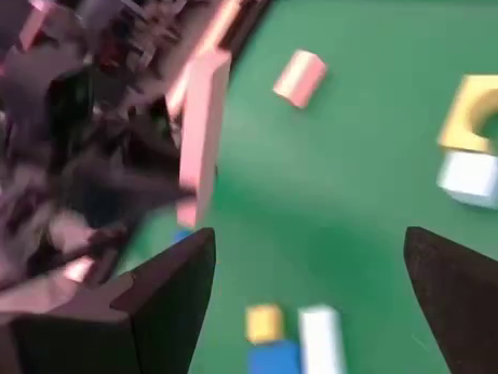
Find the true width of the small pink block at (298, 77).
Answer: My estimate is 0.046m.
